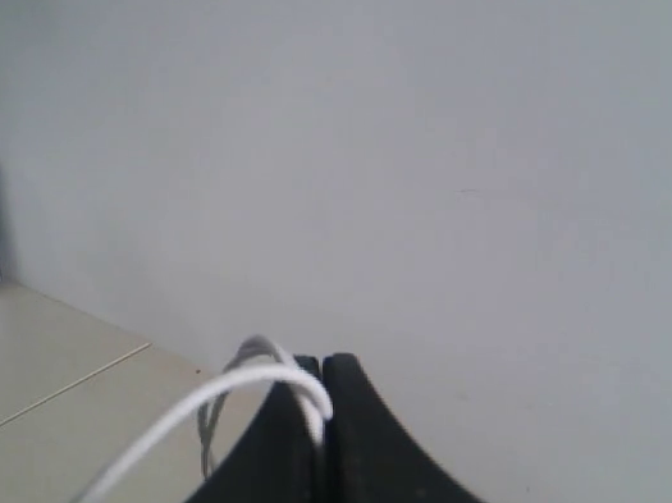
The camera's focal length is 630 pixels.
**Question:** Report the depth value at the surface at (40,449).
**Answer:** I'd say 78.3 cm.

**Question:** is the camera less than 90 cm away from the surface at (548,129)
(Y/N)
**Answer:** Y

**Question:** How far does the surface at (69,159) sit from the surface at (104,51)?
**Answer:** It comes to 20.8 cm.

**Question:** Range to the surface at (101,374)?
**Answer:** About 93.4 cm from the camera.

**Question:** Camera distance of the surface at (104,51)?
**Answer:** Looks like 86.4 cm.

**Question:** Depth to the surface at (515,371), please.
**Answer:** It's about 65.8 cm away.

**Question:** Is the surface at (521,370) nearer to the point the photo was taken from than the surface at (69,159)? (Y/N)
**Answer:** Y

